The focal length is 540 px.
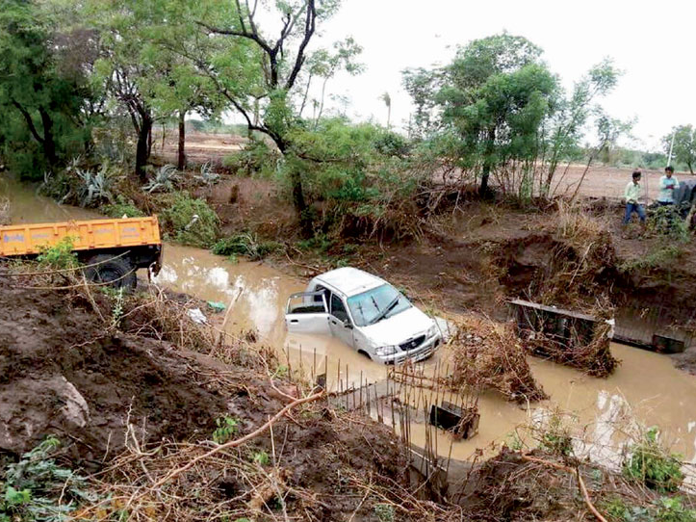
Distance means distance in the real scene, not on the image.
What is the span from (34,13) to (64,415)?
24250 mm

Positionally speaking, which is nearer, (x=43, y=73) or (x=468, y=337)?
(x=468, y=337)

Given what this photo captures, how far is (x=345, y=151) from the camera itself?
15.9 m

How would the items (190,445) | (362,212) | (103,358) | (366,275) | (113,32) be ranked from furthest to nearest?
(113,32), (362,212), (366,275), (103,358), (190,445)

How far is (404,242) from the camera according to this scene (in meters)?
16.7

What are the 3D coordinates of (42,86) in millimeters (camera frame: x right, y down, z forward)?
(-13476, -7716, 24048)

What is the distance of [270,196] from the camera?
2049 cm

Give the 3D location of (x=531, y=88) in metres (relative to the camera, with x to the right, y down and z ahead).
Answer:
(4.89, -4.59, 14.38)

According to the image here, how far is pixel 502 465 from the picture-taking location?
5986 millimetres

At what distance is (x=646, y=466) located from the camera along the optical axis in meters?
5.58

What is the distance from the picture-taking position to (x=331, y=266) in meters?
16.8

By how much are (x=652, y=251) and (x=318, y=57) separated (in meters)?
10.9

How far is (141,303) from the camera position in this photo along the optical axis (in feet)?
27.2

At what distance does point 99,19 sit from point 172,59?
4.37 m

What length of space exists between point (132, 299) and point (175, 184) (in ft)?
53.9

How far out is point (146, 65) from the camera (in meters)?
20.5

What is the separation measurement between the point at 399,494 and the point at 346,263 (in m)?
11.6

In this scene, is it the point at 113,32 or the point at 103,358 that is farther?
the point at 113,32

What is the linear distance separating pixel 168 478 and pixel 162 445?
2.12ft

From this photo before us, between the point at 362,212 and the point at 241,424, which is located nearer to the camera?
the point at 241,424

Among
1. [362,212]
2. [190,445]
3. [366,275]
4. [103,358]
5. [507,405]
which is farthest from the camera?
[362,212]

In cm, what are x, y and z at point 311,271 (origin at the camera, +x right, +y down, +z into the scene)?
(-112, 31, 1670)

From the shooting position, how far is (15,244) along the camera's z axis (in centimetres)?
1097
